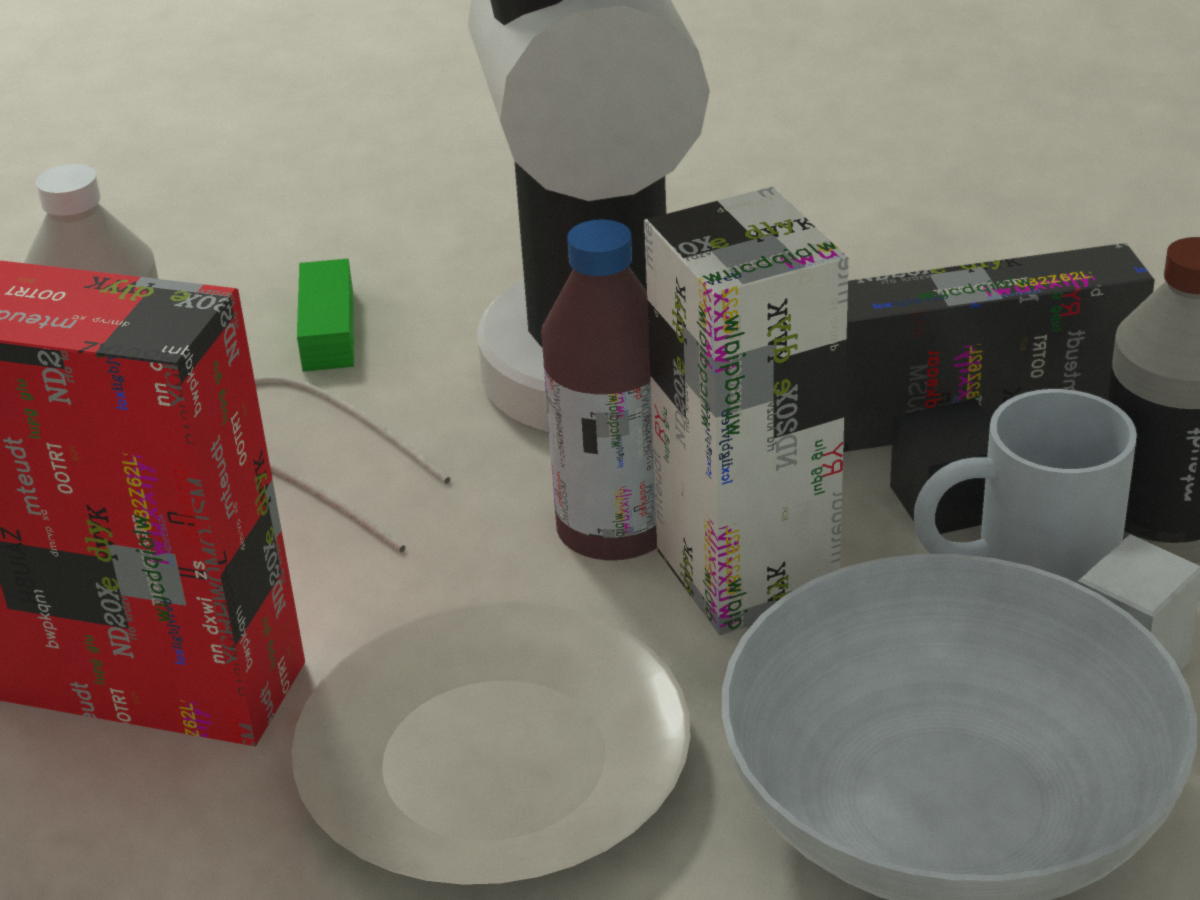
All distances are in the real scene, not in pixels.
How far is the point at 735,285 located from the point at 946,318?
22.2cm

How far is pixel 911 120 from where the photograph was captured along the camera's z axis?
1.397 meters

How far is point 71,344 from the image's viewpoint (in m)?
0.822

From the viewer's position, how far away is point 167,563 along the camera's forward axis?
2.877ft

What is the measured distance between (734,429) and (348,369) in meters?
0.343

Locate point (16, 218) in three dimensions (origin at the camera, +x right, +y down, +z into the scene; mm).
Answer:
(-387, -154, 1346)

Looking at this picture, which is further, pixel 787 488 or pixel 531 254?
pixel 531 254

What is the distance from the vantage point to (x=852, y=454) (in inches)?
43.00

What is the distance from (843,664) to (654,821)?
0.379ft

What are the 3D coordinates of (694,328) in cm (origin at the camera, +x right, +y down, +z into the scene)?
(4.2, -5.4, 89.7)

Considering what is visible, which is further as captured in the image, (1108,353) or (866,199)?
(866,199)

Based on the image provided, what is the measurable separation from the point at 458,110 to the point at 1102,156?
447 mm

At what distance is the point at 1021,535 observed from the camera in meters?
0.958

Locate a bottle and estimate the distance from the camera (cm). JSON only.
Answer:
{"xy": [601, 399], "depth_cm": 97.1}

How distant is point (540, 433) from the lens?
1121 millimetres

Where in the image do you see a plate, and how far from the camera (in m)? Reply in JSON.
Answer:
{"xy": [491, 743], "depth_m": 0.922}

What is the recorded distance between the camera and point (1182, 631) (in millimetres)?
924

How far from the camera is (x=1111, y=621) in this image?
89.3 cm

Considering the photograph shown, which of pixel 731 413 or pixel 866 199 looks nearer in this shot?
pixel 731 413
